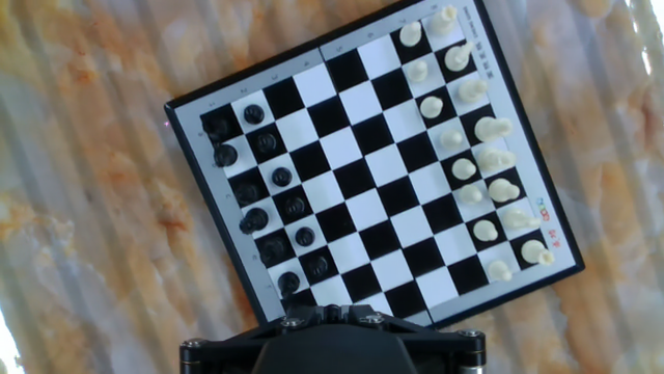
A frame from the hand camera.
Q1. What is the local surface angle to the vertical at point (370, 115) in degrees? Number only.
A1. 89

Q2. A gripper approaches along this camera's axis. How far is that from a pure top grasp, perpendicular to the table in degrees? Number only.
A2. 3

